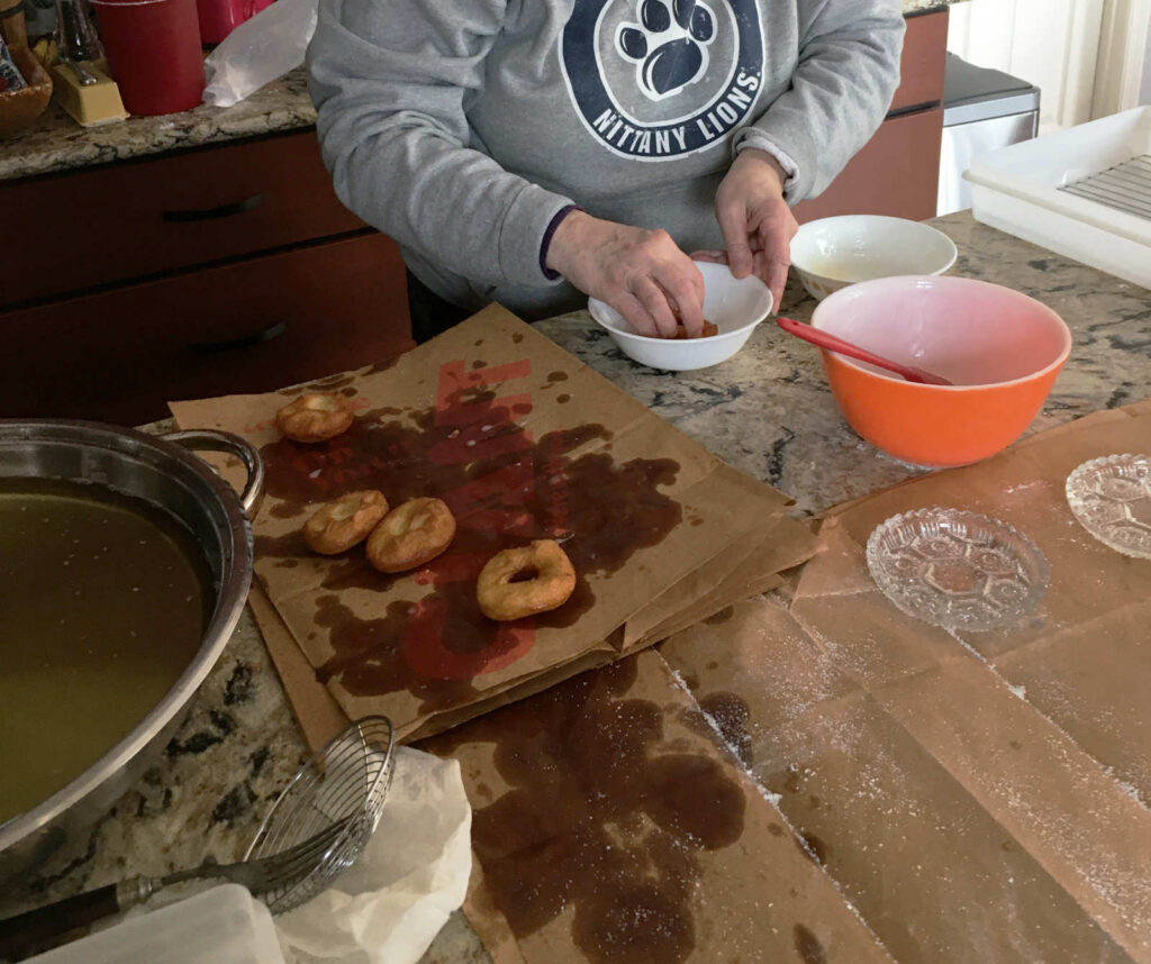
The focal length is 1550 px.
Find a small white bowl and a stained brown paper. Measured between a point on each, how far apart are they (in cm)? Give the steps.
Small white bowl: pixel (718, 309), depth ≈ 146.1 cm
Stained brown paper: pixel (498, 494), depth ≈ 124.1 cm
Gap across the image ≈ 26.1 cm
Depth gap = 146.1 - 124.1 = 22.0 cm
Straight-line distance = √(gap across the image² + depth gap²) = √(26.1² + 22.0²) = 34.1 cm
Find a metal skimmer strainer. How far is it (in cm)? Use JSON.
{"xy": [327, 807], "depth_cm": 97.2}
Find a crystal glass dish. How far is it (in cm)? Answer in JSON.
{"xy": [957, 569], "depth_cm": 115.3}
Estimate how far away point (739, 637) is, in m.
1.11
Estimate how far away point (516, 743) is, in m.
1.04
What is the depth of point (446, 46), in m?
1.42
